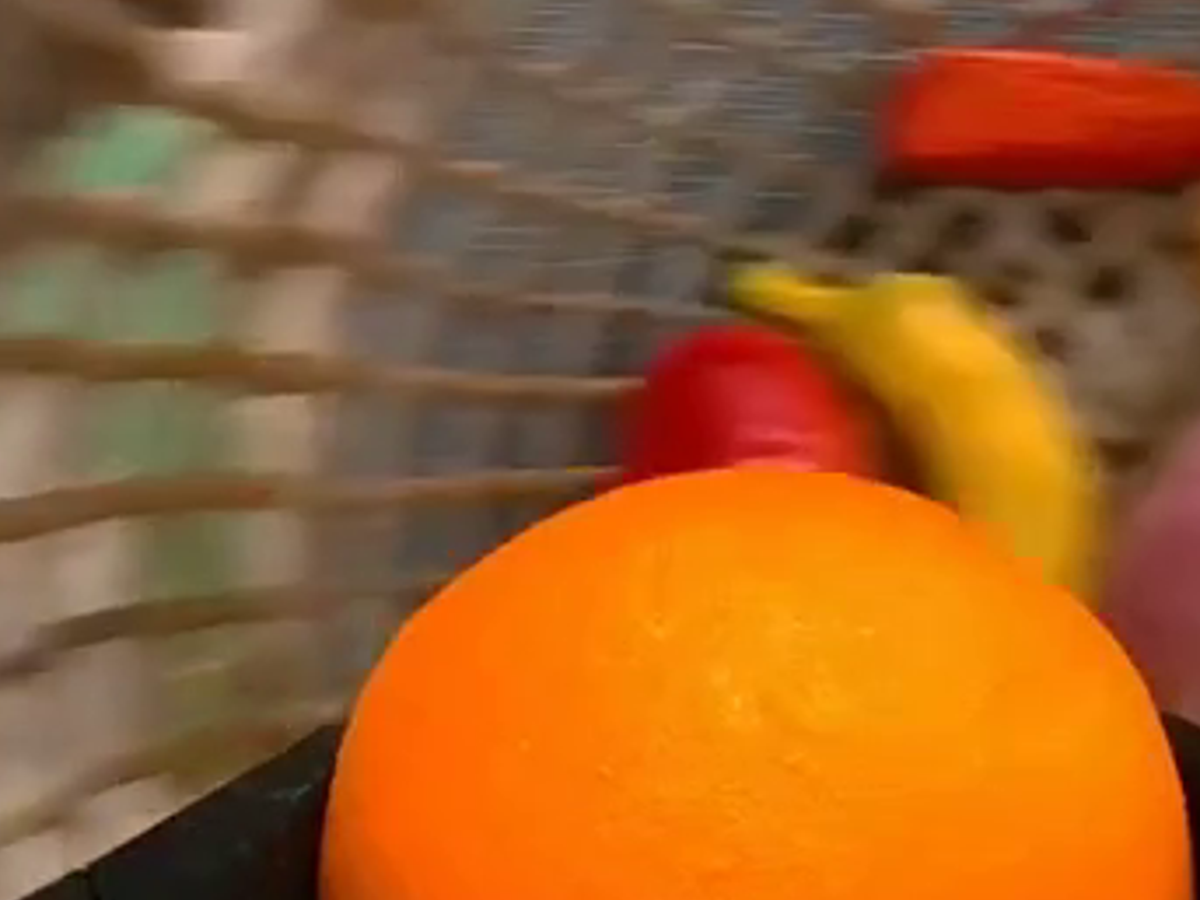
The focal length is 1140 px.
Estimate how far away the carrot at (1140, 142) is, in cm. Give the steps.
Actual size ≈ 2.6 cm
Opposite edges: (1140, 64), (1140, 187)
Size in pixels = 187 − 64 = 123 px
Distance = focal length × actual size / size in pixels = 1140 × 2.6 / 123 = 24.1 cm
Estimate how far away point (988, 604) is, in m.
0.083
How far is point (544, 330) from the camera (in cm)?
25.5
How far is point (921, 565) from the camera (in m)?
0.084
